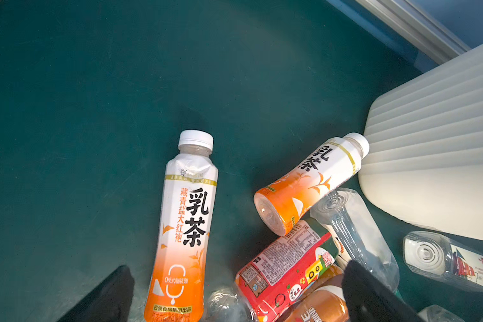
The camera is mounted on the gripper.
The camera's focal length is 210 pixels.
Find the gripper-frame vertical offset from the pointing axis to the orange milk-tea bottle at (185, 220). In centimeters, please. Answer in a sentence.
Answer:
The up/down move of the end effector in its own frame that lines it up with the orange milk-tea bottle at (185, 220) is 7.4 cm down.
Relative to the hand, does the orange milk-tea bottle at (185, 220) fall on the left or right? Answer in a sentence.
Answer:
Measured against the claw, the orange milk-tea bottle at (185, 220) lies left.
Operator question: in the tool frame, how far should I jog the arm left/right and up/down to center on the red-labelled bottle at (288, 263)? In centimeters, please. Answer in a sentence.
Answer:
Aligning the claw with the red-labelled bottle at (288, 263) in the tool frame takes 6.2 cm to the right and 13.4 cm down.
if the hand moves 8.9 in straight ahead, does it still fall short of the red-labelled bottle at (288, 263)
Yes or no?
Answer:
No.
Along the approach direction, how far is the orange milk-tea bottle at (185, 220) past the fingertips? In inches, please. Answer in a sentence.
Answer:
Only counting the approach direction, the orange milk-tea bottle at (185, 220) is forward of the fingertip plane by 4.1 in.
